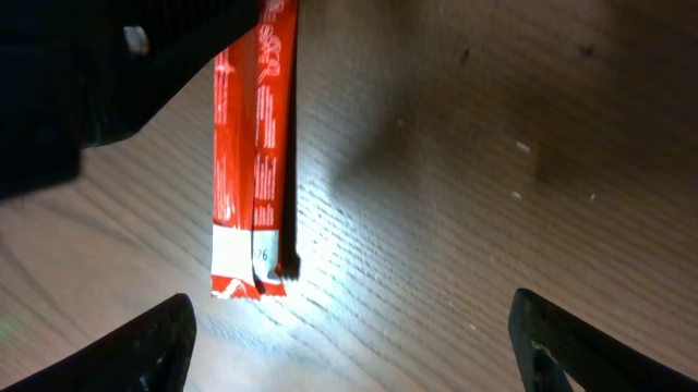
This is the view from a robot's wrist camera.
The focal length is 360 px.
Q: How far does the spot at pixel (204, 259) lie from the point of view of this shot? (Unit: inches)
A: 6.5
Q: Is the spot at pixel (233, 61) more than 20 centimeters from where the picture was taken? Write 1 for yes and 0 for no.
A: 0
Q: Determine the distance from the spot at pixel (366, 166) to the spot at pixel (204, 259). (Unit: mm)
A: 90
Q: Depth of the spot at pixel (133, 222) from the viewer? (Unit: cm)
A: 17.0
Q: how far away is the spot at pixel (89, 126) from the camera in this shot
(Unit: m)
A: 0.067
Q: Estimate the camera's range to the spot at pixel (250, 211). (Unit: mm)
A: 144
